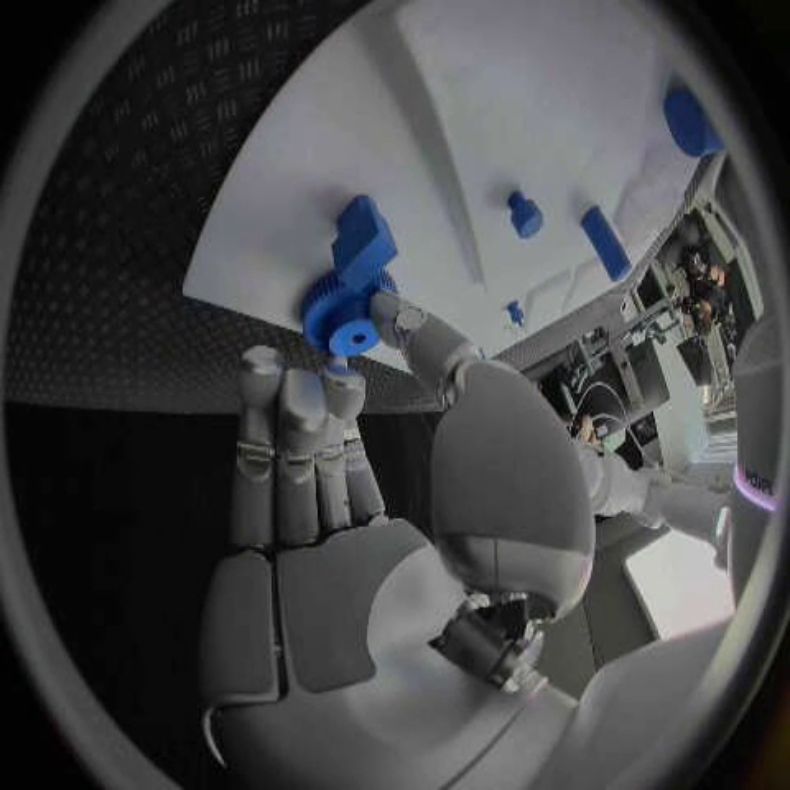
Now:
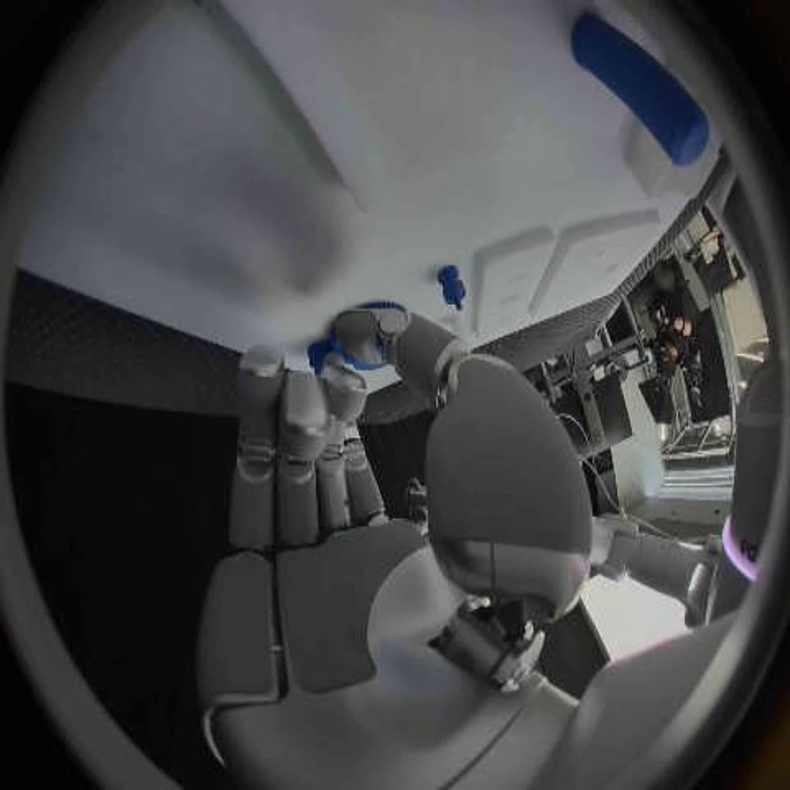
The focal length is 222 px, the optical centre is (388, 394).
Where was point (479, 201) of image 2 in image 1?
[532, 273]
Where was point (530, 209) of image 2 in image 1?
[557, 266]
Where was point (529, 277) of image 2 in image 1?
[558, 295]
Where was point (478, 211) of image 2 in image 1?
[531, 276]
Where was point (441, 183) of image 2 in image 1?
[516, 273]
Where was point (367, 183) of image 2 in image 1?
[492, 287]
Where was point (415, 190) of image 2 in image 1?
[505, 278]
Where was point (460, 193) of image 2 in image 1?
[523, 273]
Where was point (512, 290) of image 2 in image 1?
[548, 304]
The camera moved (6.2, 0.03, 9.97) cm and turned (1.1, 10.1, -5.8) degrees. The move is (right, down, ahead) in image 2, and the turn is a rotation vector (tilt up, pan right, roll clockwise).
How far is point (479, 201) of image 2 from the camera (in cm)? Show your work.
In image 1: (532, 273)
Lens distortion: too large to triangulate
Depth by eye ≈ 8.2 cm
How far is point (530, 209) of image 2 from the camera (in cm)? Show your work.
In image 1: (557, 266)
Lens distortion: too large to triangulate
Depth by eye ≈ 8.7 cm
